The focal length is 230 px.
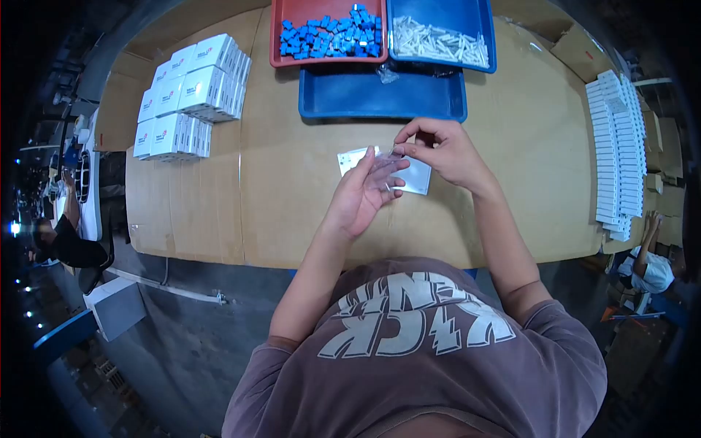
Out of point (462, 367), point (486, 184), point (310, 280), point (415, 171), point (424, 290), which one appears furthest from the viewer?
point (415, 171)

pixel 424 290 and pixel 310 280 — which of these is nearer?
pixel 424 290

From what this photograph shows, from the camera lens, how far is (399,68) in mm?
411

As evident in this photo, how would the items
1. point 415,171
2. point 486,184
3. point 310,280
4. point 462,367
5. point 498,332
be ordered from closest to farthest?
1. point 462,367
2. point 498,332
3. point 486,184
4. point 310,280
5. point 415,171

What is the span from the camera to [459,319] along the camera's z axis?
243mm

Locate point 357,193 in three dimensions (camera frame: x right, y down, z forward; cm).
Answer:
(0.1, -4.6, 32.9)

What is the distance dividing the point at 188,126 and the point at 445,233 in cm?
63.3

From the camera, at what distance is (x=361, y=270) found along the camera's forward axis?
0.405 meters

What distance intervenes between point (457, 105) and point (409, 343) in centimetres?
45.6

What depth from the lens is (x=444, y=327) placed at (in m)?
0.240

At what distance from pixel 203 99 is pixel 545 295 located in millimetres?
720

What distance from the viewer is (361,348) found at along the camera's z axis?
0.738 feet

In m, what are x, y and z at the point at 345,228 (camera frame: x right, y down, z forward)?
(-0.017, 0.005, 0.347)

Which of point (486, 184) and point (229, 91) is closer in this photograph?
point (486, 184)

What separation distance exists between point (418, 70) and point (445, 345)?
0.524 metres

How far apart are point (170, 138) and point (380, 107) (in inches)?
17.98

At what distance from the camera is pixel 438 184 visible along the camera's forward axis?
1.531 ft

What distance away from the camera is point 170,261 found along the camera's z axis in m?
1.278

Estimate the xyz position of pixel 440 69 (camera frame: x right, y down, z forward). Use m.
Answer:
(0.189, -0.350, 0.391)

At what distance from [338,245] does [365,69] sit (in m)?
0.387

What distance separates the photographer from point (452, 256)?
1.589 ft

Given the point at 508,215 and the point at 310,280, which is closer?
the point at 508,215

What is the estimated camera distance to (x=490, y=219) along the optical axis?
0.967 feet
